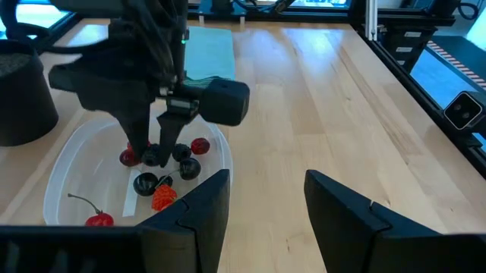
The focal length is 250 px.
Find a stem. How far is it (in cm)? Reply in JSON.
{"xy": [99, 211], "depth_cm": 24.8}
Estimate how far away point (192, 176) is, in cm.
27.8
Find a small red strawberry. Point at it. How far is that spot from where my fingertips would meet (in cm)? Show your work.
Where the fingertips would meet: at (267, 182), depth: about 11.0 cm
Small red strawberry: at (164, 197), depth: about 24.8 cm
Ahead = object depth - fingertip depth = 24.8 - 11.0 = 13.8 cm
Right of the fingertips: about -9.2 cm
Down from the fingertips: about 4.0 cm
Straight-line distance = sqrt(ahead^2 + right^2 + down^2) = sqrt(13.8^2 + (-9.2)^2 + 4.0^2) = 17.1 cm
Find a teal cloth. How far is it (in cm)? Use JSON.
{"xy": [209, 55], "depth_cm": 48.0}
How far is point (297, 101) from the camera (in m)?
0.412
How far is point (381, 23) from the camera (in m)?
0.672
